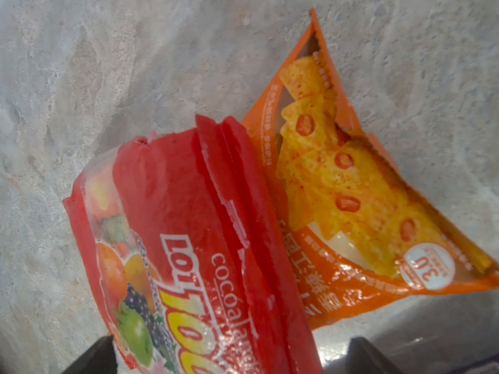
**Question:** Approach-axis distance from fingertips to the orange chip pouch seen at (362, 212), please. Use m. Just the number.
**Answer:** 0.033

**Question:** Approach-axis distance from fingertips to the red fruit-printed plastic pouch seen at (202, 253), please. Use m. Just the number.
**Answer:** 0.015

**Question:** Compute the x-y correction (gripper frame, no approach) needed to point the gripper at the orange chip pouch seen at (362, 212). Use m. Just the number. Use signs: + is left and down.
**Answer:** [-0.052, -0.037]

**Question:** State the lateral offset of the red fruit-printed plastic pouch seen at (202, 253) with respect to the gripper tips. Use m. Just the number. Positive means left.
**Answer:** 0.013

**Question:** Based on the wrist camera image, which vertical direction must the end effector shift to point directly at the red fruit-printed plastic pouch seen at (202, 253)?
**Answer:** up

